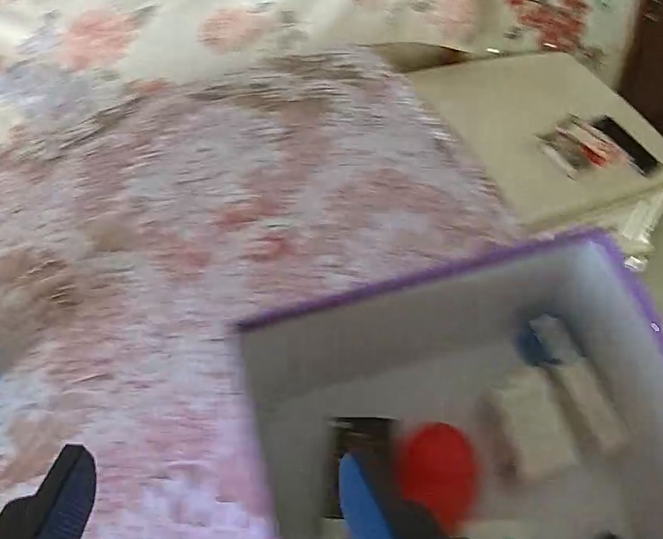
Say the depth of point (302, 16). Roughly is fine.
79 centimeters
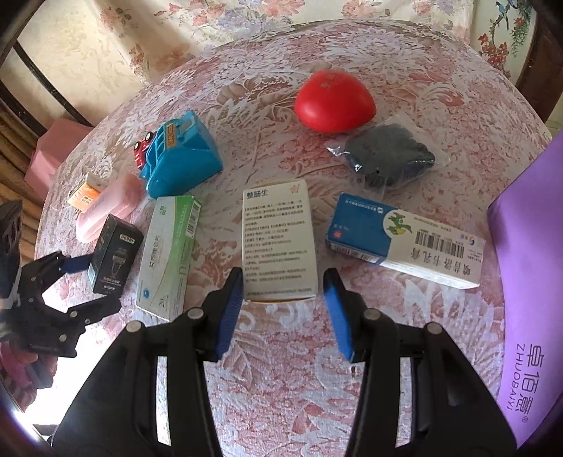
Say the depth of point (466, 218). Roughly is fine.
13 centimeters
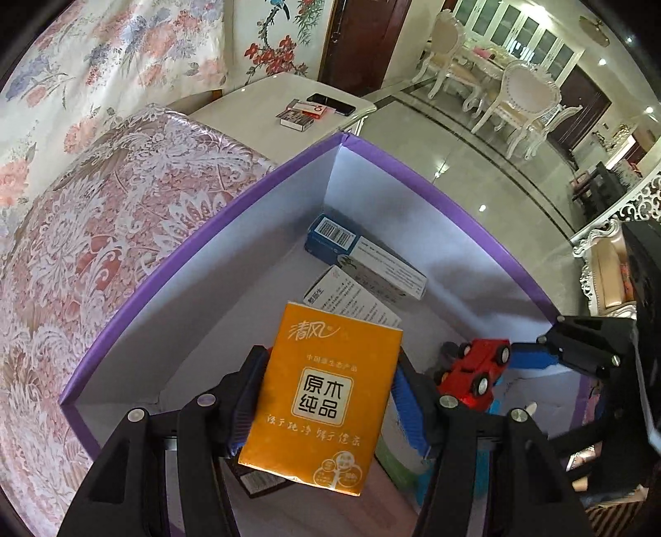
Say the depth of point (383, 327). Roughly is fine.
10 centimeters
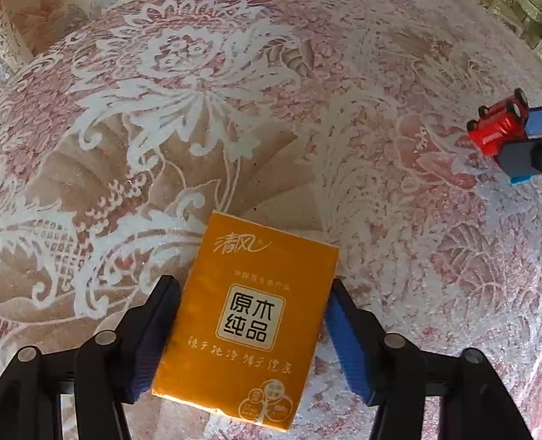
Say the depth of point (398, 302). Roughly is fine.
13 centimeters
